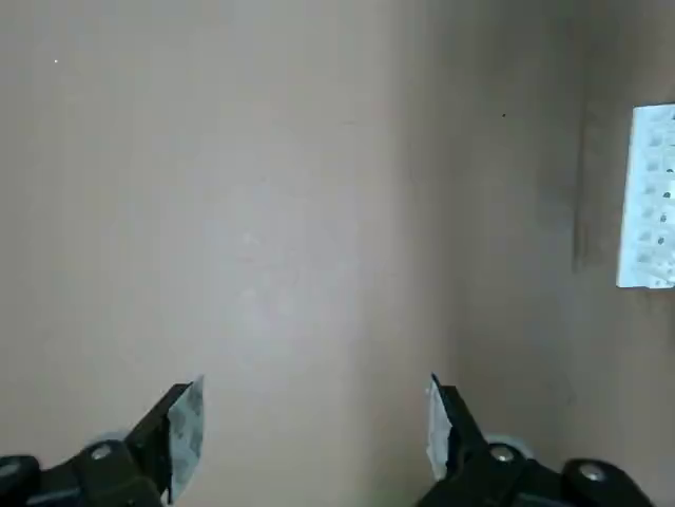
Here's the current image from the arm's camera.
**Question:** Could you estimate how far the spot at pixel [175, 142] is from the camera? Roughly is fine.
**Answer:** 50 centimeters.

**Question:** How far off is the spot at pixel [618, 243] from the spot at pixel [372, 195]? Roughly is fine.
**Answer:** 32 centimeters.

**Question:** How far is the spot at pixel [618, 243] from me, looking through this camera? Roughly is fine.
**Answer:** 51 centimeters.

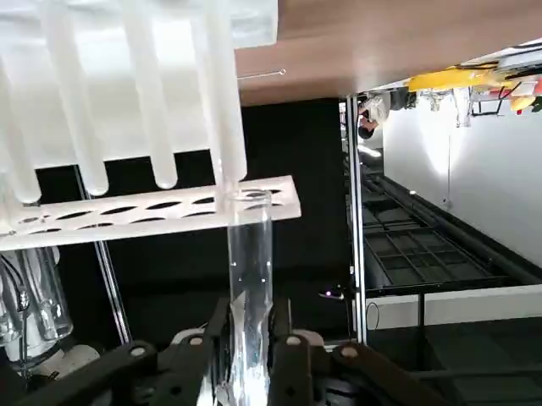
**Question:** Could you estimate how far the spot at pixel [303, 201] is from the camera? Roughly is fine.
**Answer:** 144 centimeters.

**Question:** How far off is the spot at pixel [37, 222] from the spot at pixel [106, 325]? Roughly is fine.
**Answer:** 165 centimeters.

**Question:** How far is the spot at pixel [329, 281] from me, looking through this camera? Roughly is fine.
**Answer:** 152 centimeters.

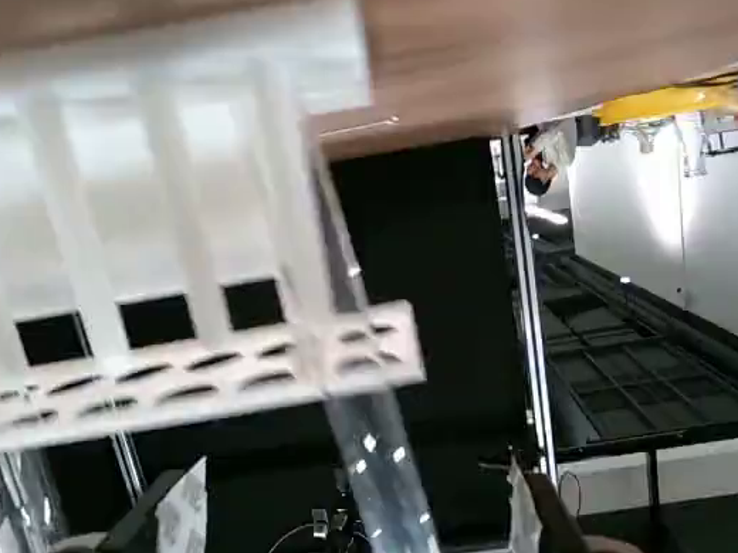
**Question:** Could you estimate how far the spot at pixel [135, 281] is from the camera? Roughly is fine.
**Answer:** 18 centimeters.

**Question:** How far off is the spot at pixel [412, 406] from the spot at pixel [21, 149]? Roughly is fine.
**Answer:** 140 centimeters.

**Question:** How far is the spot at pixel [23, 379] from me, looking through this camera? Roughly is fine.
**Answer:** 16 centimeters.

